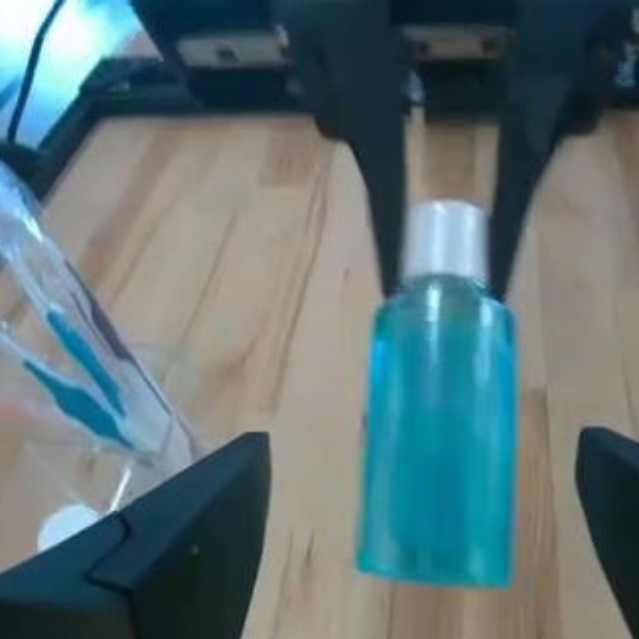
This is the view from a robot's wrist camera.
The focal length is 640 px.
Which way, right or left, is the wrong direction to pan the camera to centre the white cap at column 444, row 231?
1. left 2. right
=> 1
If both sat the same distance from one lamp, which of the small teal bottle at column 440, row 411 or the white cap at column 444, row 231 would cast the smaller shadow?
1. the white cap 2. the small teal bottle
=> 1
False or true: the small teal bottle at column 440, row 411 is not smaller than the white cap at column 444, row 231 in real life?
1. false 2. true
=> 2
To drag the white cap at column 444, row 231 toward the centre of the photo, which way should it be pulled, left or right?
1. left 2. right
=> 1
